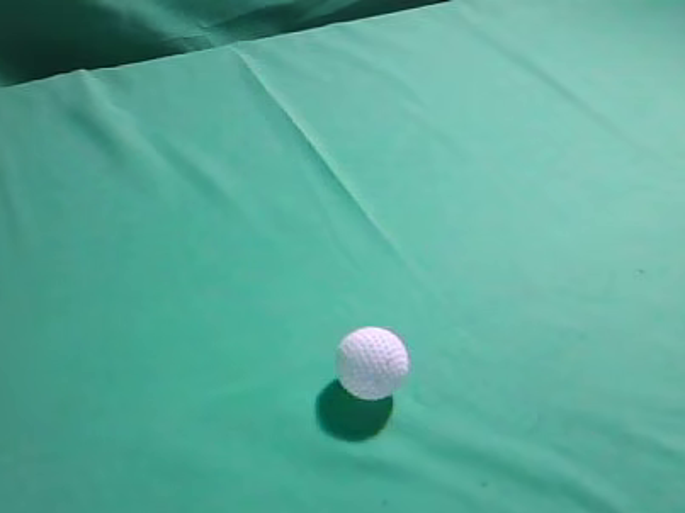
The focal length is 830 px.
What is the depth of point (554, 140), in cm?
63.7
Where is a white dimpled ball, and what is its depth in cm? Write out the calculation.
Position in the image: (373, 355)
Edges: (373, 328), (373, 400)
Size in the image = 400 - 328 = 72 px
Real size ≈ 3.8 cm
Distance = focal length · real size / size in the image = 830 · 3.8 / 72 = 43.8 cm
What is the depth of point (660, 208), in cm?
58.5
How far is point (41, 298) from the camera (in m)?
0.515
